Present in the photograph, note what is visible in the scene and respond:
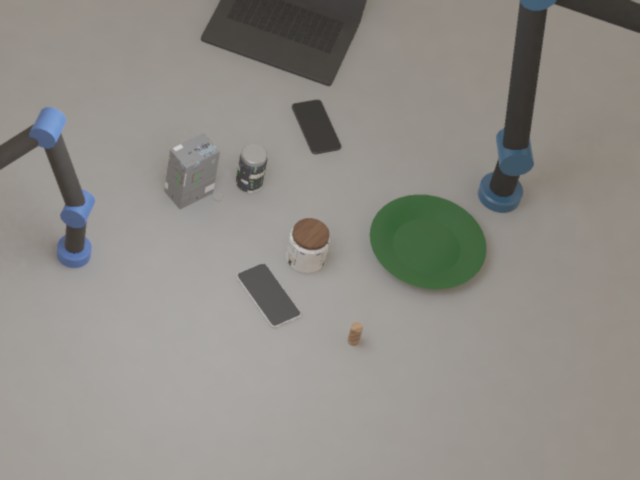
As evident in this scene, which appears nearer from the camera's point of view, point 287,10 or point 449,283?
point 449,283

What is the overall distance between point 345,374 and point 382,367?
0.276ft

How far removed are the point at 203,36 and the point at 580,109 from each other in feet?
3.01

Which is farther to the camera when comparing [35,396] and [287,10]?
[287,10]

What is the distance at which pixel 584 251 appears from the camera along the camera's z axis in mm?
4682

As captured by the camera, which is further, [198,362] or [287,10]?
[287,10]

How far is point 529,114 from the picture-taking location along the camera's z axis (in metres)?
4.48

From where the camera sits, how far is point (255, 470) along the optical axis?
4206 millimetres

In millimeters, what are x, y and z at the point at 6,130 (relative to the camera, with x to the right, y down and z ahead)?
(-706, -247, 4649)

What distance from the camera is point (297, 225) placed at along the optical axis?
4.48 metres

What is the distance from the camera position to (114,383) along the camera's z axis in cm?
428.3

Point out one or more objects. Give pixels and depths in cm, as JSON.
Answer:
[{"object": "cylinder", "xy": [355, 334], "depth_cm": 439.5}, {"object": "plate", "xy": [428, 241], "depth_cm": 462.8}]

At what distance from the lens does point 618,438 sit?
14.388 ft

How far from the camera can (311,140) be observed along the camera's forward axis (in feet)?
15.59

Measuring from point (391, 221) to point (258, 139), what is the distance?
1.217 feet

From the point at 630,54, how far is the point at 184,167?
1.26m

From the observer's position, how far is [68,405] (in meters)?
4.23

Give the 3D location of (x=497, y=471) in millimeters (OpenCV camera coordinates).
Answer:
(369, 481, 4290)
